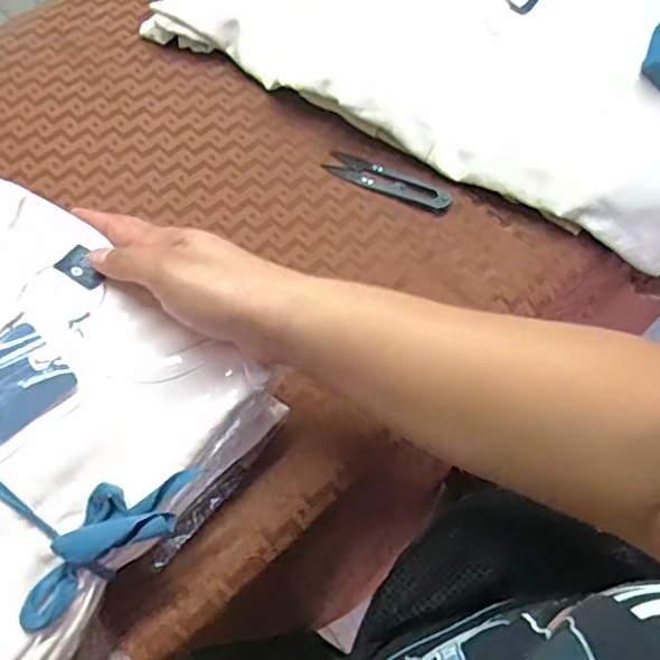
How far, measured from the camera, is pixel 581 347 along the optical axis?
286mm

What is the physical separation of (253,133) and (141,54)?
0.132m

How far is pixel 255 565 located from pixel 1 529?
0.430 feet

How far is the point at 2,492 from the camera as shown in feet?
0.962

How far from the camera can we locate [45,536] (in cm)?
29.4

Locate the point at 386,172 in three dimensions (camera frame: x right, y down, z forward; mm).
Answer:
(43, -120, 489)

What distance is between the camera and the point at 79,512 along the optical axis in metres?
0.302

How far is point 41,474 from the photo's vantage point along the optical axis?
30.0cm

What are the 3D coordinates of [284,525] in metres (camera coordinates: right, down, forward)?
(-0.025, 0.110, 0.361)

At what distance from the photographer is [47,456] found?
30.3 cm

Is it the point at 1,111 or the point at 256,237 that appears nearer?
the point at 256,237

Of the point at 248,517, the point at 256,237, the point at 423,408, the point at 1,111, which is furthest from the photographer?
the point at 1,111

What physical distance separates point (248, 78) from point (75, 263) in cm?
27.2

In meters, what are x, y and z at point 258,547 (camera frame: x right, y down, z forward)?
(-0.039, 0.120, 0.355)

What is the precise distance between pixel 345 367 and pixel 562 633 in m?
0.140

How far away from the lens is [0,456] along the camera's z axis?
29.7cm

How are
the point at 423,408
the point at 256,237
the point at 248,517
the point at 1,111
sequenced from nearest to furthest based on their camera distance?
the point at 423,408 → the point at 248,517 → the point at 256,237 → the point at 1,111

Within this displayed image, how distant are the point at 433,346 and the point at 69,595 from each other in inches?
7.84

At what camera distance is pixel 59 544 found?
287mm

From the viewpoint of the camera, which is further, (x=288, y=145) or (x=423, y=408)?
(x=288, y=145)

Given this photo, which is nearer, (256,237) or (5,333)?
(5,333)

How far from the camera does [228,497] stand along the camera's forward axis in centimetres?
35.9

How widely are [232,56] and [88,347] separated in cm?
32.2
